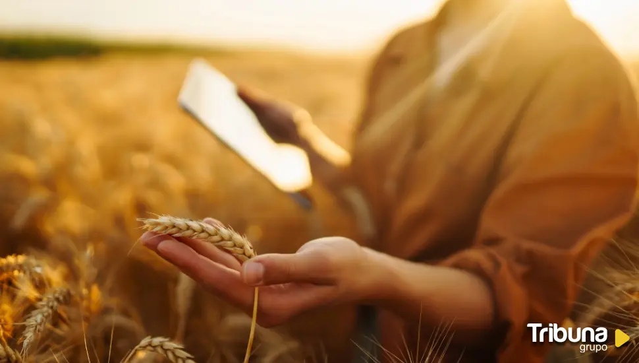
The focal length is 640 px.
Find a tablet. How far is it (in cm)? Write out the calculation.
Pixel: (244, 130)
Opposite edges: (187, 74), (309, 200)
Span in the image = sqrt((309 - 187)^2 + (200 - 74)^2) = 175 px
Actual span ≈ 22.3 cm
Distance = focal length * actual span / span in the image = 640 * 22.3 / 175 = 81.6 cm
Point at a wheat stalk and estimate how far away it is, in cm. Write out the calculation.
Pixel: (203, 234)
Opposite edges: (138, 220), (254, 251)
Span in the image = sqrt((254 - 138)^2 + (251 - 220)^2) = 120 px
Actual span ≈ 8.8 cm
Distance = focal length * actual span / span in the image = 640 * 8.8 / 120 = 46.9 cm
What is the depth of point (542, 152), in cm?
58.9
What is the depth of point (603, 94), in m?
0.585
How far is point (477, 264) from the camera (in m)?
0.605
